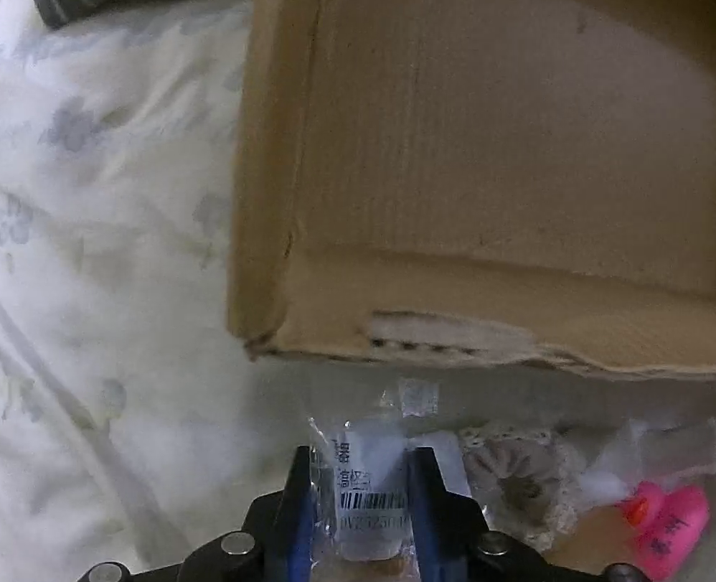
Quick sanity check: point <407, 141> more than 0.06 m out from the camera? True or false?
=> true
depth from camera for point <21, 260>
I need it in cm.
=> That's 12.7 cm.
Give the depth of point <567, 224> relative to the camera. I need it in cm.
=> Estimated at 15.6 cm.
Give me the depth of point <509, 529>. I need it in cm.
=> Maybe 12.3 cm.
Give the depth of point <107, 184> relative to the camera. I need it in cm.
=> Roughly 13.7 cm from the viewpoint.
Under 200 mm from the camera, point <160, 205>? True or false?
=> true
